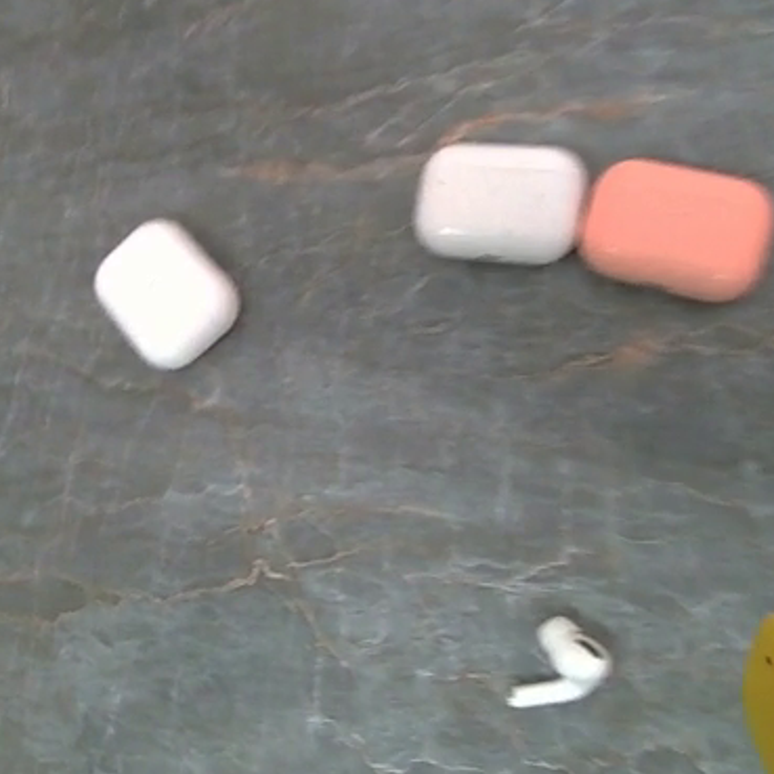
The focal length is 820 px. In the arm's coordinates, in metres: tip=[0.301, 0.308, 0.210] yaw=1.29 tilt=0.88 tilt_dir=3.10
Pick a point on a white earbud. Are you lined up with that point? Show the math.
White earbud: pixel (561, 663)
Going straight down, the gripper lands at: (497, 672)
Gap right in the picture ~ 0.020 m
Gap up in the picture ~ 0.002 m
Picture right, in the arm's axes = (cos(yaw), sin(yaw)) = (cos(1.29), sin(1.29)) = (0.277, 0.961)
Picture up, in the arm's axes = (-sin(yaw), cos(yaw)) = (-0.961, 0.277)
Move = gap right * picture right + gap up * picture up = 0.020 * (0.277, 0.961) + 0.002 * (-0.961, 0.277) = (0.004, 0.020) m
New position = tip + move = (0.301, 0.308) + (0.004, 0.020) = (0.305, 0.328) m
Length of the move = sqrt(0.004**2 + 0.020**2) = 0.02040 m
Lined up (within 0.02 m)? 0.02040 >= 0.02, so no
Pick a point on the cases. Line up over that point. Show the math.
Cases: pixel (498, 202)
Going straight down, the gripper lands at: (497, 672)
Gap right in the picture ~ 0.015 m
Gap up in the picture ~ 0.156 m
Picture right, in the arm's axes = (cos(yaw), sin(yaw)) = (cos(1.29), sin(1.29)) = (0.277, 0.961)
Picture up, in the arm's axes = (-sin(yaw), cos(yaw)) = (-0.961, 0.277)
Move = gap right * picture right + gap up * picture up = 0.015 * (0.277, 0.961) + 0.156 * (-0.961, 0.277) = (-0.146, 0.058) m
New position = tip + move = (0.301, 0.308) + (-0.146, 0.058) = (0.155, 0.366) m
Length of the move = sqrt((-0.146)**2 + 0.058**2) = 0.157 m
Already lined up (within 0.02 m)? 0.157 >= 0.02, so no
